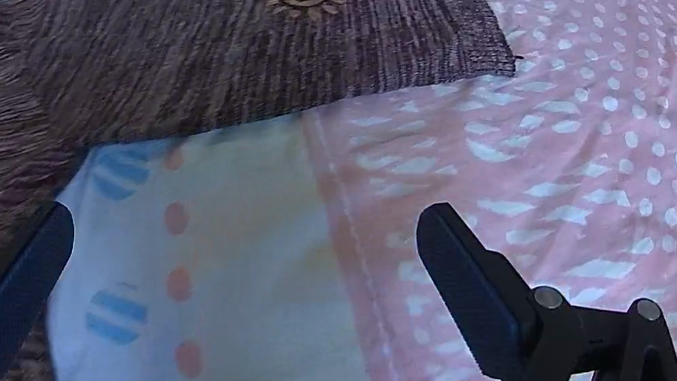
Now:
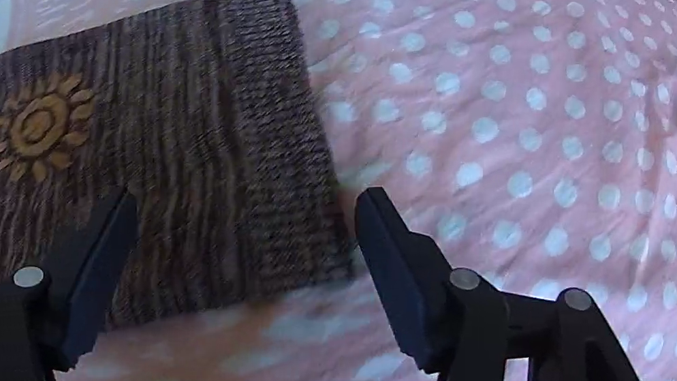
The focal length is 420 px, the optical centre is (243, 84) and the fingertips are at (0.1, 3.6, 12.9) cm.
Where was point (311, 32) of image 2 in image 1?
out of view
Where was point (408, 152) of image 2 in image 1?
[533, 28]
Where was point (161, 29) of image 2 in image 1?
out of view
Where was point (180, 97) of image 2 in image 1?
out of view
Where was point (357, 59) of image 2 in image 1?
out of view
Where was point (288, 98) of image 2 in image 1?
out of view
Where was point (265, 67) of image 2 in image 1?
out of view
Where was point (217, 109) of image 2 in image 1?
out of view
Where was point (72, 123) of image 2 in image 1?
out of view
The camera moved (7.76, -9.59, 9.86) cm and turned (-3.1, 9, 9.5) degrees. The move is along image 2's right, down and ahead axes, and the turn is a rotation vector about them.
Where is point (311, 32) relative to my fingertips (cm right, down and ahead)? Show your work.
Same point in image 1: out of view, so can't triangulate
Depth ≈ 17.6 cm
Right of the camera = (x - centre x) * depth / focal length = (311 - 243) * 17.6 / 420 = 2.8 cm
Down from the camera = (y - centre y) * depth / focal length = (32 - 84) * 17.6 / 420 = -2.2 cm
Offset = (right, down, depth) - fingertips = (2.8, -2.2, 17.6) - (0.1, 3.6, 12.9) = (2.7, -5.8, 4.7) cm
If I closed now, would that point be between the fingertips? no
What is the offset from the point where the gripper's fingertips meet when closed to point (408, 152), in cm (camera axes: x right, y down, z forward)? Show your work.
Same point in image 1: (533, 28)
Lens distortion: too large to triangulate
Depth ≈ 13.7 cm
Right of the camera ≈ 5.8 cm
Down from the camera ≈ 2.3 cm
Offset = (right, down, depth) - fingertips = (5.8, 2.3, 13.7) - (0.1, 3.6, 12.9) = (5.7, -1.3, 0.8) cm
If I closed now, would that point be between the fingertips? no
